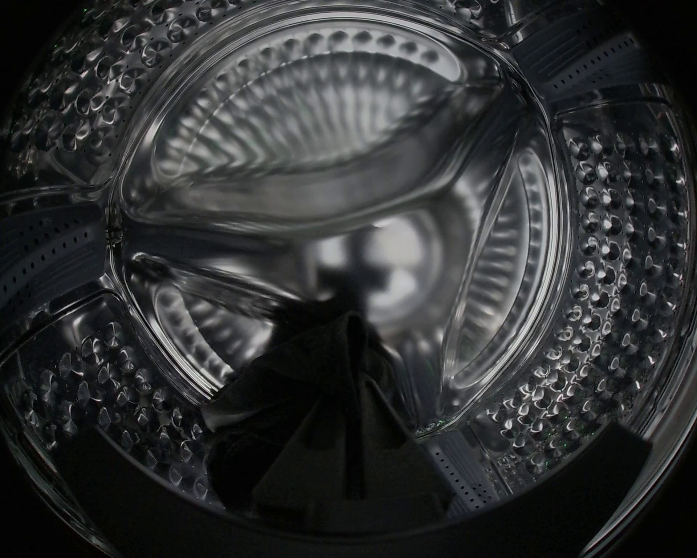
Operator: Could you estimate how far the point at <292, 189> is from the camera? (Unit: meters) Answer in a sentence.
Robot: The distance from the camera to the point at <292, 189> is 0.104 m.
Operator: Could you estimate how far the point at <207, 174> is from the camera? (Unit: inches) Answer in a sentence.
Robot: Measured from the camera, the point at <207, 174> is 3.9 in away.
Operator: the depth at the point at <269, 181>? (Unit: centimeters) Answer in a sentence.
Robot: From the lens, the point at <269, 181> is about 10.4 cm away.
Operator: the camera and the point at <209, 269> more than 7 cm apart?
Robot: Yep.
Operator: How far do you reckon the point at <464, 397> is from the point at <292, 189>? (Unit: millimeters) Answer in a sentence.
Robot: A string stretched from the point at <464, 397> to the point at <292, 189> would measure 288 mm.
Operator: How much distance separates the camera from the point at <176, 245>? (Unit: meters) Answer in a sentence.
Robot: The range from the camera to the point at <176, 245> is 0.106 m.
